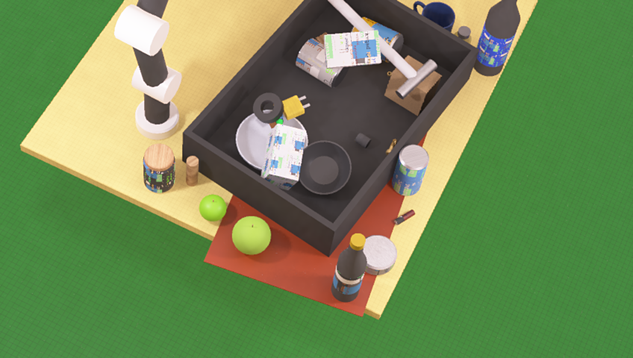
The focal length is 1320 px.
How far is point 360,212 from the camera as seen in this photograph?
2906 millimetres

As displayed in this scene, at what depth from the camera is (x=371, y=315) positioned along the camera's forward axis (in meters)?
2.842

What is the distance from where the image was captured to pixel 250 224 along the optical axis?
2812 mm

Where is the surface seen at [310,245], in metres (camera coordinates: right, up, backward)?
(-0.014, -0.144, -2.886)

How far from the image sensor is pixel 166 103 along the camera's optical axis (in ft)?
9.405

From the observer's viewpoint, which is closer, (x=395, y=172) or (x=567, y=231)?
(x=395, y=172)

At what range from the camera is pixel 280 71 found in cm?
311.0

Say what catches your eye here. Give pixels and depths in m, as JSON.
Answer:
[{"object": "can", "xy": [379, 254], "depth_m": 2.852}, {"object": "bottle", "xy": [350, 270], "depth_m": 2.701}]

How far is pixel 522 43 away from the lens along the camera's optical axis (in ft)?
13.417

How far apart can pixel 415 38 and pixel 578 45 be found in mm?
1130

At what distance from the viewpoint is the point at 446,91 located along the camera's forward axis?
2.989m

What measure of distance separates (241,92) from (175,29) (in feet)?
0.875

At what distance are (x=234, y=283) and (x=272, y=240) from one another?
72.2cm

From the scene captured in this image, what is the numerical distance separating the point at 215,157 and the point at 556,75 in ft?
5.064

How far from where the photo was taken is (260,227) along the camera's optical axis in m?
2.812

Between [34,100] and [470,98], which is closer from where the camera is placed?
[470,98]

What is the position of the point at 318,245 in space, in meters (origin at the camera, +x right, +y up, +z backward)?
(0.004, -0.143, -2.863)

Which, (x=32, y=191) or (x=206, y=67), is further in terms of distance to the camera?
(x=32, y=191)
